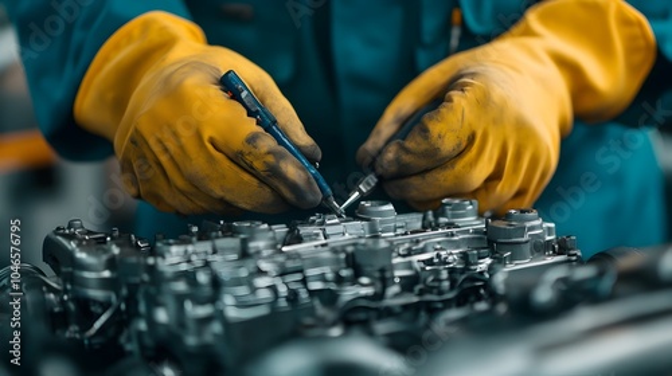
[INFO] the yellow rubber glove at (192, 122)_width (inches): 4.8
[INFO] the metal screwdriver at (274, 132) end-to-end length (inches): 5.0
